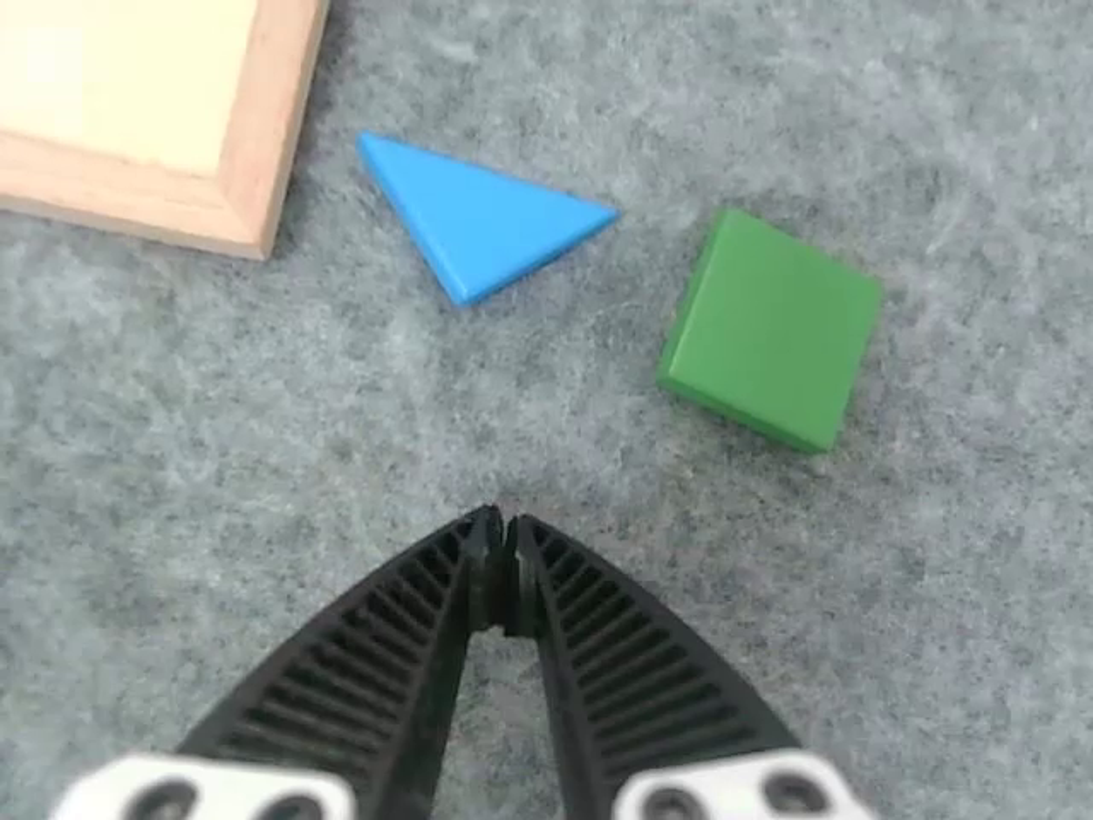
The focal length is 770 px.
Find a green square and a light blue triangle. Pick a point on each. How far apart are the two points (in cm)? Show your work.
Green square: at (772, 330), depth ≈ 14.4 cm
Light blue triangle: at (482, 222), depth ≈ 13.7 cm
Gap across the image ≈ 5.7 cm
Depth gap = 14.4 - 13.7 = 0.7 cm
Straight-line distance = sqrt(gap across the image^2 + depth gap^2) = sqrt(5.7^2 + 0.7^2) = 5.7 cm
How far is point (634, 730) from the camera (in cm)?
8.1
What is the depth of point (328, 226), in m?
0.140
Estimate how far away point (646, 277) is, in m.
0.151
